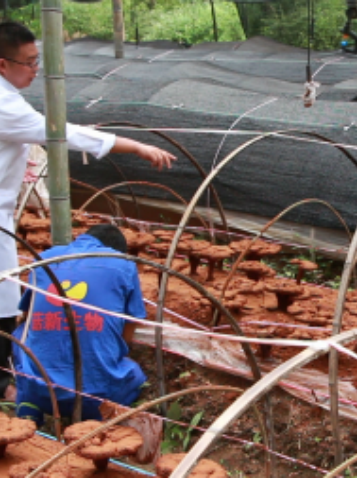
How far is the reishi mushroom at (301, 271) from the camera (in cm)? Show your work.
Endpoints: (290, 263), (316, 263)
Actual span: about 15.7 cm
Span in the image = 316 - 290 = 26 px
Focal length: about 730 px
Distance = focal length * actual span / span in the image = 730 * 15.7 / 26 = 440.8 cm
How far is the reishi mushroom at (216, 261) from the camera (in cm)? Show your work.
Endpoints: (231, 249), (206, 279)
Actual span: about 24.5 cm
Span in the image = sqrt((231 - 206)^2 + (279 - 249)^2) = 39 px
Distance = focal length * actual span / span in the image = 730 * 24.5 / 39 = 458.6 cm
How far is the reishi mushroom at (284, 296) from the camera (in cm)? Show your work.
Endpoints: (267, 280), (291, 304)
Actual span: about 18.7 cm
Span in the image = sqrt((291 - 267)^2 + (304 - 280)^2) = 34 px
Distance = focal length * actual span / span in the image = 730 * 18.7 / 34 = 401.5 cm
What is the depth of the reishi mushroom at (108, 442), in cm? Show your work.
Endpoints: (63, 433), (141, 446)
Actual span: about 24.3 cm
Span in the image = sqrt((141 - 63)^2 + (446 - 433)^2) = 79 px
Distance = focal length * actual span / span in the image = 730 * 24.3 / 79 = 224.5 cm
